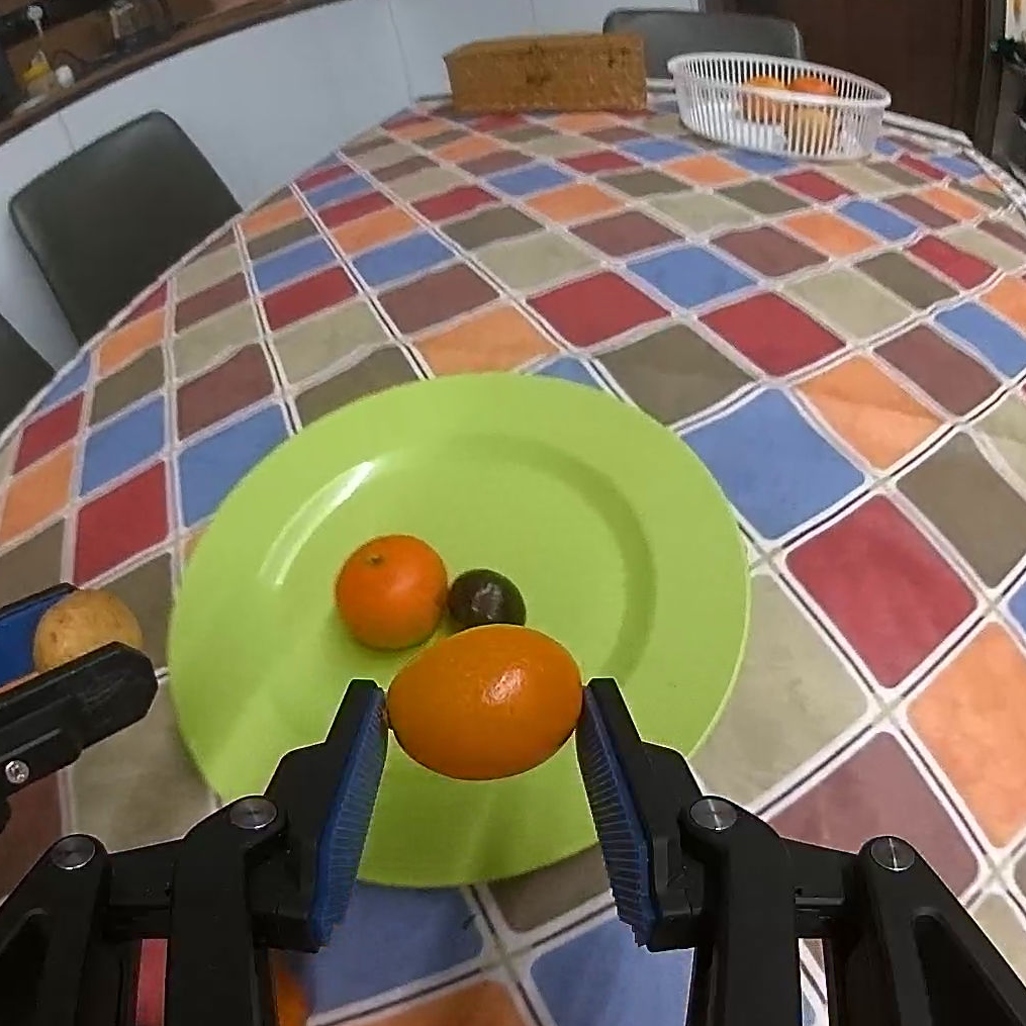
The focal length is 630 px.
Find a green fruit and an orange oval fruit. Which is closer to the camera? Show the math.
Green fruit: at (480, 595), depth: about 20.5 cm
Orange oval fruit: at (491, 700), depth: about 10.8 cm
Depths: 10.8 < 20.5
Answer: orange oval fruit
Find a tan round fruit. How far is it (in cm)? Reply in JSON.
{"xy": [87, 618], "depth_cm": 12.3}
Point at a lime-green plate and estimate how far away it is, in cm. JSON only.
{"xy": [542, 481], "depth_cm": 26.0}
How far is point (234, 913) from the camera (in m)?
0.058
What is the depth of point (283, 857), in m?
0.073
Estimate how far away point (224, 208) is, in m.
0.956
